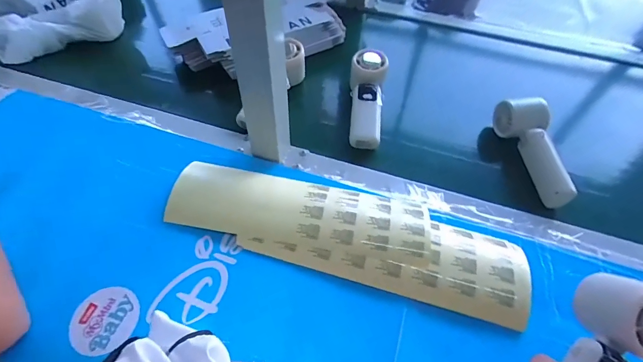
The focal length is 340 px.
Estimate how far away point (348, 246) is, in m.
0.37
